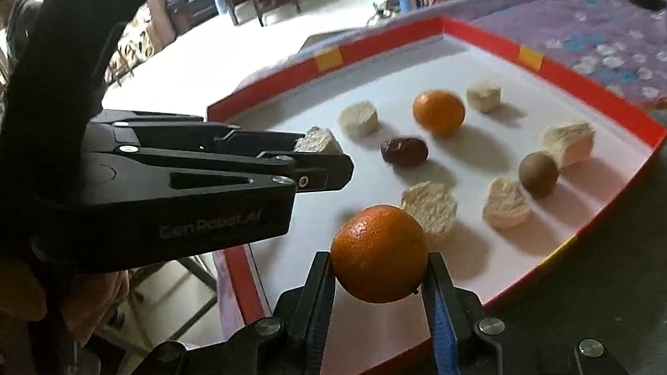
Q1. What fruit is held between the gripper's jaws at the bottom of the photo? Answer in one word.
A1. Orange

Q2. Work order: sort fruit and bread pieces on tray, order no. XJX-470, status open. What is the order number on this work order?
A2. XJX-470

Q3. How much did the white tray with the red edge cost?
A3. Can't tell from the photo

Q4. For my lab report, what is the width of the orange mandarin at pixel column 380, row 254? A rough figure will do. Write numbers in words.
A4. three centimetres

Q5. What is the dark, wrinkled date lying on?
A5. It is lying on the white tray with the red rim.

